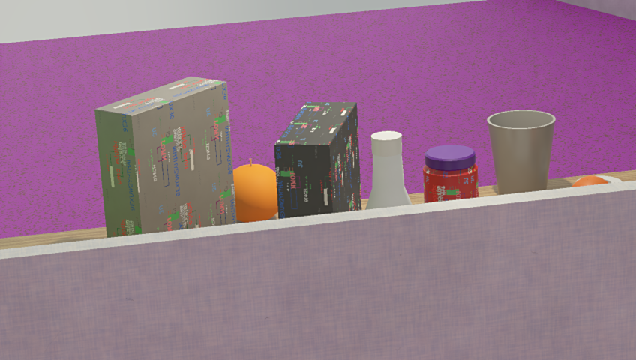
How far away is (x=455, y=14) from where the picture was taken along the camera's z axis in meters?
6.227

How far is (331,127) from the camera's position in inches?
65.87

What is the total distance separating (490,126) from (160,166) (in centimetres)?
46.0

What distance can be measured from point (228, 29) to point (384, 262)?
5023 mm

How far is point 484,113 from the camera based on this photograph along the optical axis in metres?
4.901

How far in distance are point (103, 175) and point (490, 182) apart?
2.505 metres

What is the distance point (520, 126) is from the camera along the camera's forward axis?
2.138 m

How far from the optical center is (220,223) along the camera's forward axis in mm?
1966

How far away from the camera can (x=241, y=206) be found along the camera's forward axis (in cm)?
204.1

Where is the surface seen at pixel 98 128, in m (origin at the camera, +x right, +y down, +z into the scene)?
(-0.250, -0.059, 1.851)

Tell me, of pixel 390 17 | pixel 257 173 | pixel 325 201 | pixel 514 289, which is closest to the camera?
pixel 514 289

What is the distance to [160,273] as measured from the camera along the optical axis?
1.183m

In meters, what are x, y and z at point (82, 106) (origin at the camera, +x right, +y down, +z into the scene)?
(-0.755, -0.237, 5.223)

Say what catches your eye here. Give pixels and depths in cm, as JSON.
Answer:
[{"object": "cup", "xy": [521, 149], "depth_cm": 206.7}]

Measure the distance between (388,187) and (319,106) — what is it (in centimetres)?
17.8

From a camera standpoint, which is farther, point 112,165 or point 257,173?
point 257,173

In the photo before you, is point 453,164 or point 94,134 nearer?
point 453,164

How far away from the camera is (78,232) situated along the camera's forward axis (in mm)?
2079
